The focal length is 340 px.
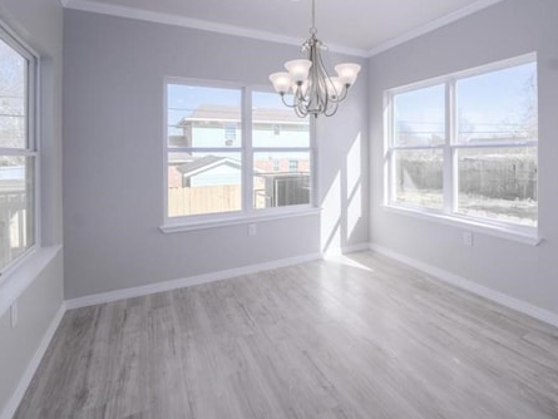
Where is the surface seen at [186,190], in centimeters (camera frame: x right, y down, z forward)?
(-99, -22, 367)

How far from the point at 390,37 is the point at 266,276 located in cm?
321

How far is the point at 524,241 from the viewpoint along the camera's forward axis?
2.89m

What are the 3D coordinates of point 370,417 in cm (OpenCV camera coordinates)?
(48, 107, 182)

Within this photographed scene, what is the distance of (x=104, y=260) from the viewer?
3.27 metres

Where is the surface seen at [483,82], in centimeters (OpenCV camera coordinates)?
(203, -127, 326)

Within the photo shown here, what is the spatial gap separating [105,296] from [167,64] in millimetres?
2331

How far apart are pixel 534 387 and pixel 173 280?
10.00 feet

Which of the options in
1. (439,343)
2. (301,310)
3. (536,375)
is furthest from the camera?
(301,310)

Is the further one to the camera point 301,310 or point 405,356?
point 301,310

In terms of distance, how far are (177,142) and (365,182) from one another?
2.58 metres

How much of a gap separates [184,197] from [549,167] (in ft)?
11.0

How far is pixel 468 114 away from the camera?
3.44 metres

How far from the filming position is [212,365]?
2.29 metres

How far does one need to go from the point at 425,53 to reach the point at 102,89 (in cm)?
338

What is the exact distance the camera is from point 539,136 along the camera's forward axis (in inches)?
108

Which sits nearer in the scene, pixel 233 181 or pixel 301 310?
pixel 301 310

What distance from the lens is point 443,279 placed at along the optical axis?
3683 mm

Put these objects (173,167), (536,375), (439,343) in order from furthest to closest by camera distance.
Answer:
(173,167) → (439,343) → (536,375)

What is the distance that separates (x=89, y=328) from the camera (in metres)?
2.80

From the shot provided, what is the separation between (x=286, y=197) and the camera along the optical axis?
14.0 feet

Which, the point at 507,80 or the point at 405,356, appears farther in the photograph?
the point at 507,80

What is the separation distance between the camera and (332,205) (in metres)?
4.50
